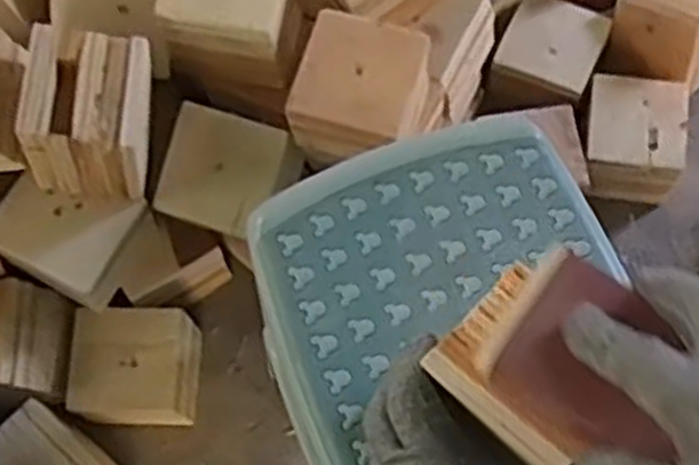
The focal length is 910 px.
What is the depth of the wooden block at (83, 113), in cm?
70.8
